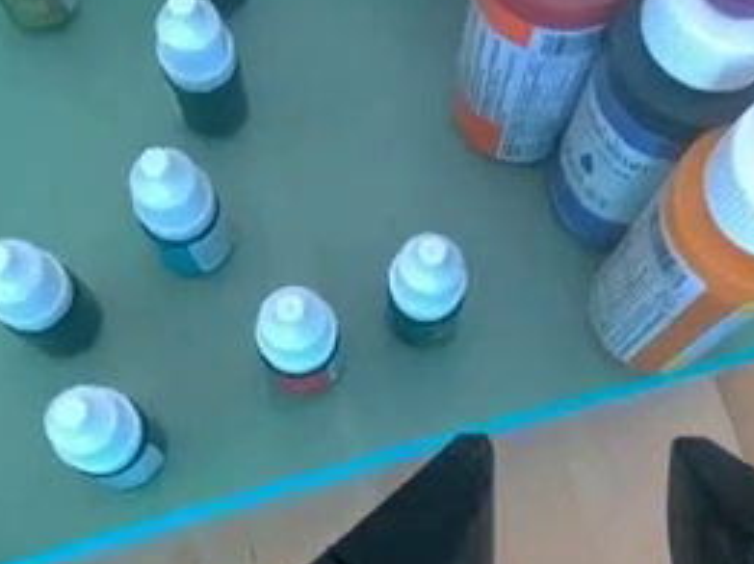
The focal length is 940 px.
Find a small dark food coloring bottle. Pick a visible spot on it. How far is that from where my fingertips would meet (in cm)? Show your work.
Where the fingertips would meet: pixel (575, 493), depth ≈ 10.9 cm
Small dark food coloring bottle: pixel (36, 296), depth ≈ 19.7 cm
Ahead = object depth − fingertip depth = 19.7 − 10.9 = 8.8 cm
Right of the fingertips ≈ -10.5 cm
Down from the fingertips ≈ -2.7 cm
Distance = √(ahead² + right² + down²) = √(8.8² + (-10.5)² + (-2.7)²) = 14.0 cm
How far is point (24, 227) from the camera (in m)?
0.239
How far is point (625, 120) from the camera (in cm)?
19.6
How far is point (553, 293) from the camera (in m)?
0.252
